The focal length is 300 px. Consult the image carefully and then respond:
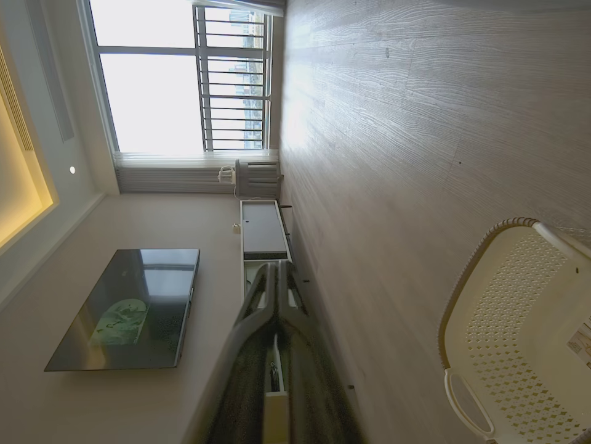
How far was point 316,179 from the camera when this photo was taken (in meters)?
1.92

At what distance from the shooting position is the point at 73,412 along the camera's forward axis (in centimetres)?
142.7

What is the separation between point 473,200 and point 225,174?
9.129ft

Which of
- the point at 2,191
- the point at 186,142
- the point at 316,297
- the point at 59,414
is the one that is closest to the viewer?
the point at 59,414

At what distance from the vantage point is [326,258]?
5.786 ft

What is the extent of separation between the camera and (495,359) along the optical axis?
0.49 meters

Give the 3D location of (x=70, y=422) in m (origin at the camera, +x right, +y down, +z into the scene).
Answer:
(-1.111, 0.995, 1.385)

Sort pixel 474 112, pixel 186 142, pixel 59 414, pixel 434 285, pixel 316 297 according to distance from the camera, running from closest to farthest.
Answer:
pixel 474 112 < pixel 434 285 < pixel 59 414 < pixel 316 297 < pixel 186 142

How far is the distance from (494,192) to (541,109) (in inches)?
6.45

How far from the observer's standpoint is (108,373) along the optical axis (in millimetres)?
1614

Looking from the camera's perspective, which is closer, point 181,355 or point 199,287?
point 181,355

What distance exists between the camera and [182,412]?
146.9 cm

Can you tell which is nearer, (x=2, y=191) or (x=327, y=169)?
(x=327, y=169)

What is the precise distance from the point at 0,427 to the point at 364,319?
185.9 cm

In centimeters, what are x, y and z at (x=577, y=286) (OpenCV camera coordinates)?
(39.9, 9.1, 44.0)

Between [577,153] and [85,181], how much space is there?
13.491 ft

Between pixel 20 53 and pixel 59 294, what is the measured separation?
2.24 m

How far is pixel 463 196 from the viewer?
68.7 cm

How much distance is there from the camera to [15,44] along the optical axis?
242.1 centimetres

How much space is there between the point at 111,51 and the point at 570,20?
159.76 inches

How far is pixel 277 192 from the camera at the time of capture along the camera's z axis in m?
3.25

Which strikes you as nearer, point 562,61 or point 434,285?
point 562,61

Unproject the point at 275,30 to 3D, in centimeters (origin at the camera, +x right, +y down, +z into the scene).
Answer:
(-20.3, -194.0, 301.9)
